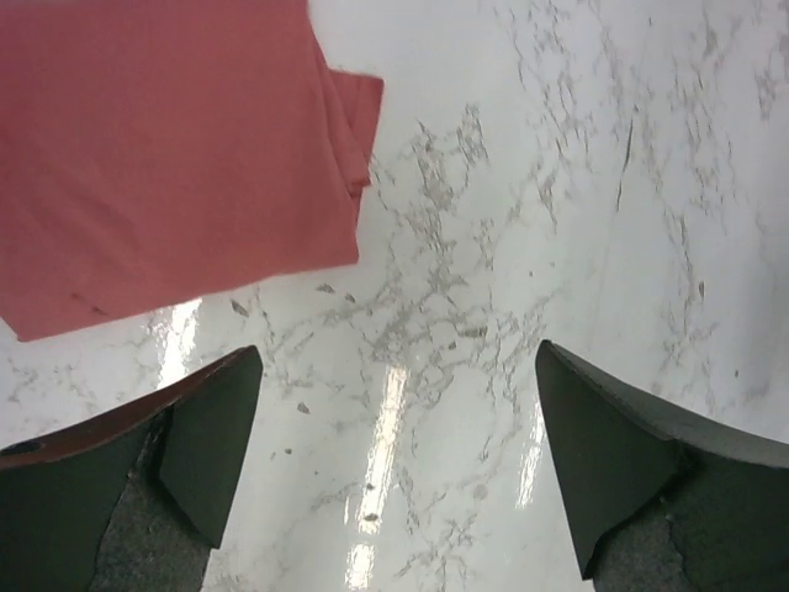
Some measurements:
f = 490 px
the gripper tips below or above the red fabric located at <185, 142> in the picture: Below.
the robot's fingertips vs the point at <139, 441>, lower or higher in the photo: Higher.
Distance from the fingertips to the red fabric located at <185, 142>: 9.6 inches.
